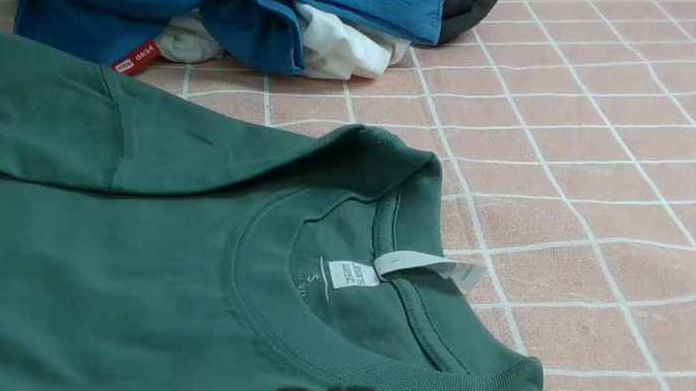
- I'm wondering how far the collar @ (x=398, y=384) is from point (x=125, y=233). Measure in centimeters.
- 14.7 cm
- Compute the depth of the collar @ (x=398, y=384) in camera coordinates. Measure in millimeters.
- 329 mm
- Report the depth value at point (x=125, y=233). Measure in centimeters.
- 40.1 cm
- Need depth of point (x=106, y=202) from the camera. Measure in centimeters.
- 42.0 cm
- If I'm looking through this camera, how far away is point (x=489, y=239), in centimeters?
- 41.8 cm
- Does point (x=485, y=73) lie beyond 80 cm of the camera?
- No
